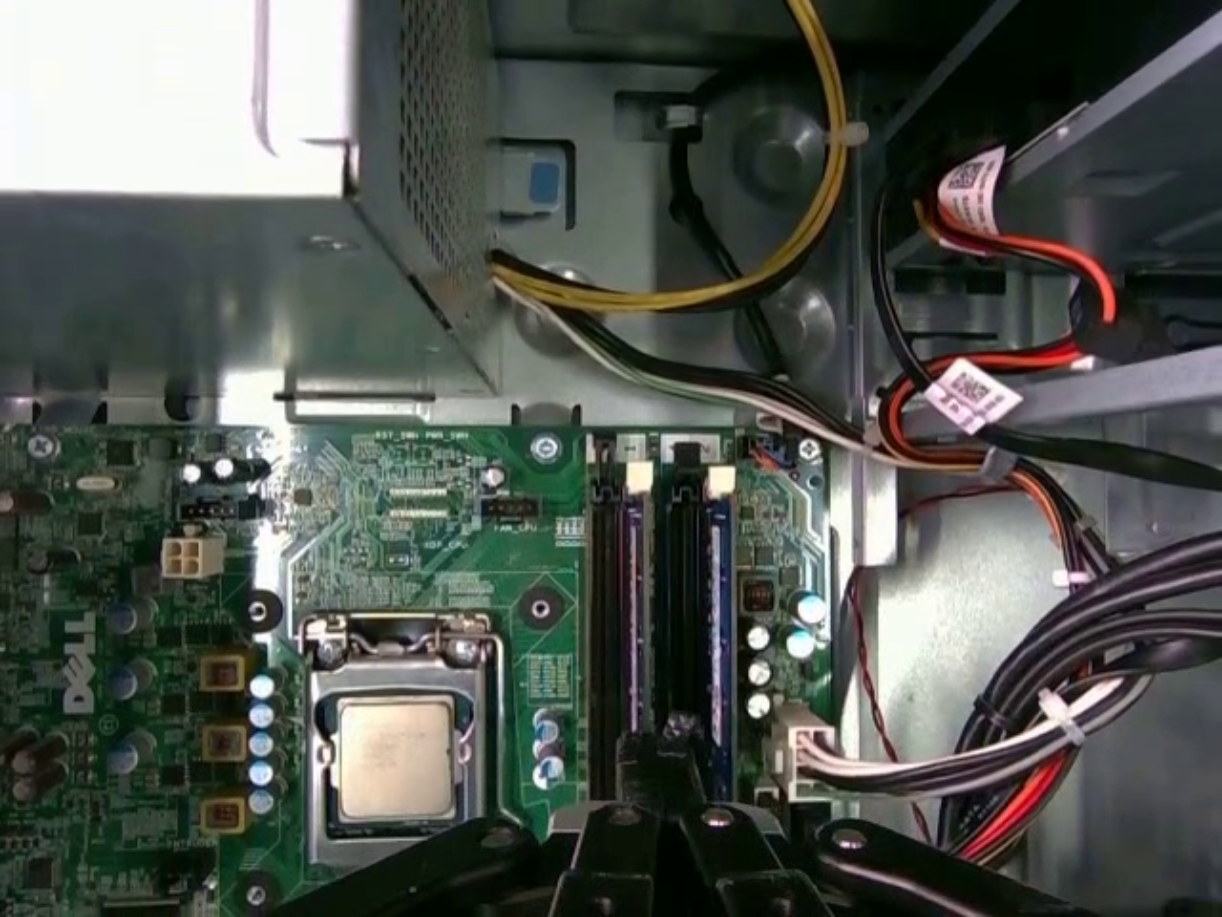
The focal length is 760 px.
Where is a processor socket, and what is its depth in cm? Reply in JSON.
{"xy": [394, 755], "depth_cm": 19.8}
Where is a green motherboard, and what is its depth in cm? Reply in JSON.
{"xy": [422, 518], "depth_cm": 20.6}
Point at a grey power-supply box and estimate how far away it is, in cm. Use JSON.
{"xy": [189, 247], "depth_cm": 7.9}
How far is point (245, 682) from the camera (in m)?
0.194
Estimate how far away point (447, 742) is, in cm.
19.9
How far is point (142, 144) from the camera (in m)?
0.064
